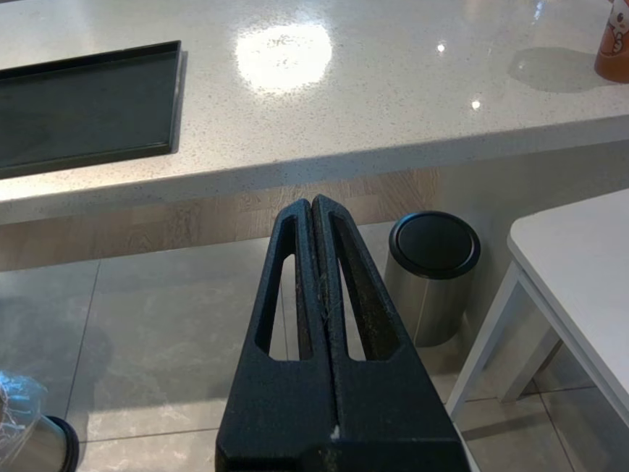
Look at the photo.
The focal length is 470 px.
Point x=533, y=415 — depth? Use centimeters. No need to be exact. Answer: 113 cm
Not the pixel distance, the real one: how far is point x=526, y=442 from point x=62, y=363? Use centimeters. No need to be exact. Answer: 121 cm
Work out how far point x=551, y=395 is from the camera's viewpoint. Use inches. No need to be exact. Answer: 45 in
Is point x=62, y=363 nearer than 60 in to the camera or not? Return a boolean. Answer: True
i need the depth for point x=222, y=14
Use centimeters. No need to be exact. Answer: 75 cm
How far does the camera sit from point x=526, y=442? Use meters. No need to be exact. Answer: 1.09 m
